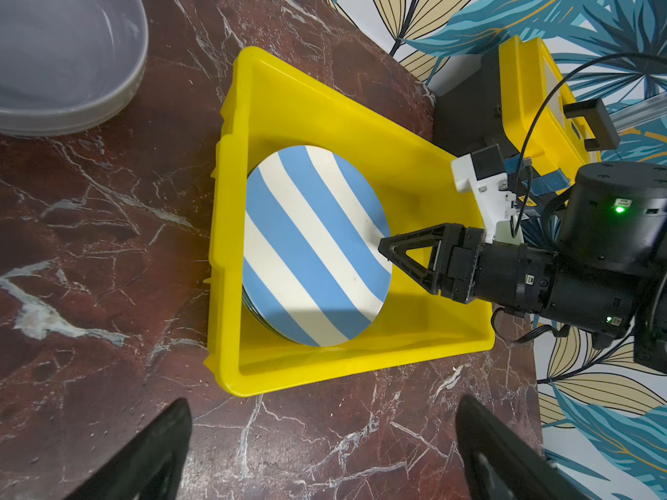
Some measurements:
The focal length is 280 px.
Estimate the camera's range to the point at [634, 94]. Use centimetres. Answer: 63.2 centimeters.
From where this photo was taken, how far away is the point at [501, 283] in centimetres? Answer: 25.6 centimeters.
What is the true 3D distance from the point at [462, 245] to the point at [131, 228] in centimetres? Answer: 29.4 centimeters.
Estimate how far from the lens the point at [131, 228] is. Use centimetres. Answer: 23.4 centimeters.
